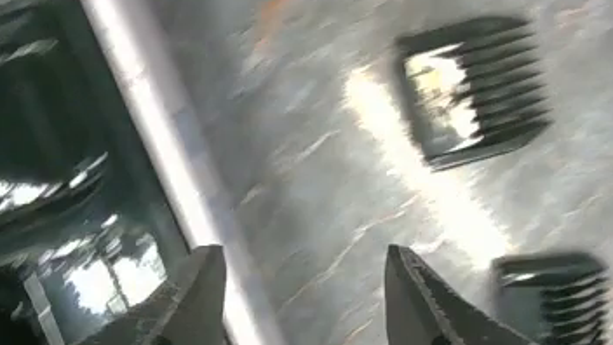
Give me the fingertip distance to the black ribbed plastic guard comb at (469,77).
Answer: roughly 0.121 metres
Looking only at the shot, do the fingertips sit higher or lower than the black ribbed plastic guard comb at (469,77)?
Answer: lower
